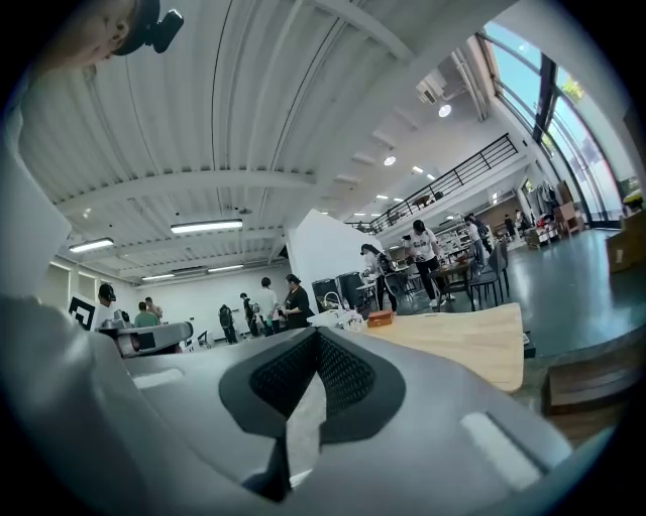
The distance between the camera and the box at <380, 318> comes out to 1.3 m.
The distance between the camera and the point at <436, 140> comes out to 4.4 m.
The distance between the camera and the point at <223, 231> comes out to 3.1 m.
The distance between the camera and the point at <290, 158> comes out to 1.8 m.
The distance between the camera and the point at <278, 243> comes out to 4.3 m.
The distance between the camera and the point at <253, 325> comes out to 4.7 m.
The point at <351, 189> lies at roughly 8.7 m from the camera.
